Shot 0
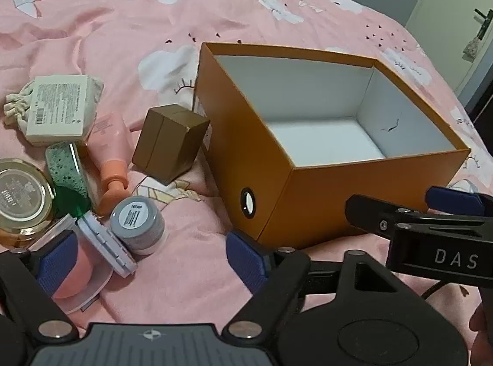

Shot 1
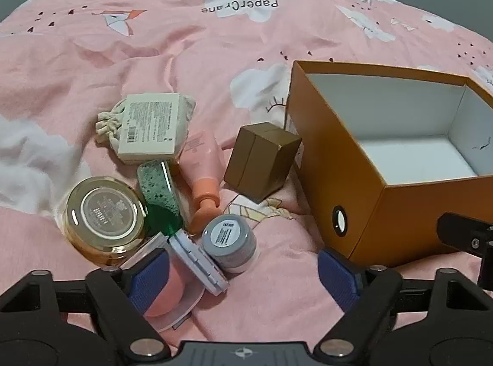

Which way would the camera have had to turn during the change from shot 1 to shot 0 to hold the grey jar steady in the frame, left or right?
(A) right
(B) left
B
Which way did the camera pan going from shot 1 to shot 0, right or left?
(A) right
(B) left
A
